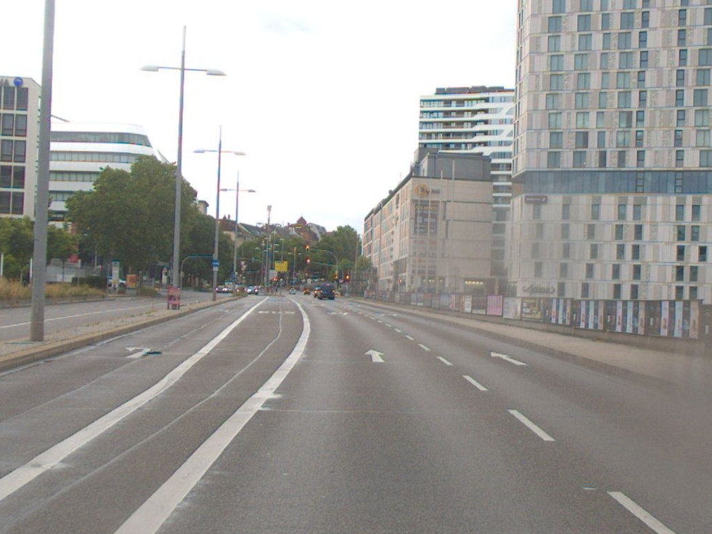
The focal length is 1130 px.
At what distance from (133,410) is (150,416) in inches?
24.2

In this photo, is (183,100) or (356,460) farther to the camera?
(183,100)

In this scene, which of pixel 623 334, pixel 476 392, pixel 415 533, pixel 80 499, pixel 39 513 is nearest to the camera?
pixel 415 533

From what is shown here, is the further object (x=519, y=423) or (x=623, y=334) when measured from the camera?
(x=623, y=334)

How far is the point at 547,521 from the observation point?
7.90 meters

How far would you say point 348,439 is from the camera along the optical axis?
39.3 feet

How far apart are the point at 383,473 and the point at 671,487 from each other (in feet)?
8.03

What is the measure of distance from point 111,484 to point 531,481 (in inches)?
136

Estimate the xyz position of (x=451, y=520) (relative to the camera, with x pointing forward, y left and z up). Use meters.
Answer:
(7.91, -0.67, -1.69)

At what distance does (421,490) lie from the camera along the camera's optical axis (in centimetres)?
905

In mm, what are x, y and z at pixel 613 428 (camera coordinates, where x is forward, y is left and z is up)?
(13386, -3061, -1841)

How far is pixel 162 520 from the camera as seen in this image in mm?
7734

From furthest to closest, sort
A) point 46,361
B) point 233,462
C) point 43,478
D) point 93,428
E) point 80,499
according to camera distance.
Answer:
point 46,361
point 93,428
point 233,462
point 43,478
point 80,499

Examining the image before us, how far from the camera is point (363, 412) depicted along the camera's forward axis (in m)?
14.8

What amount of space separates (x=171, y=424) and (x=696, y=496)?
6678mm

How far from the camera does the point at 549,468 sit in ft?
33.6

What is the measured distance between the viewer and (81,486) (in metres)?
9.08

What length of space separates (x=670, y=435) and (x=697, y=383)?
6.15 m

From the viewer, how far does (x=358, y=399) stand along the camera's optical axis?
16734mm

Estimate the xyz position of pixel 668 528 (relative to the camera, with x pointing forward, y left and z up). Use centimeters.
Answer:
(770, -214, -171)

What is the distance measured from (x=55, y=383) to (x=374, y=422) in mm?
7233

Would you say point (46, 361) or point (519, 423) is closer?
point (519, 423)

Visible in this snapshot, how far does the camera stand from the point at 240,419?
13672 mm
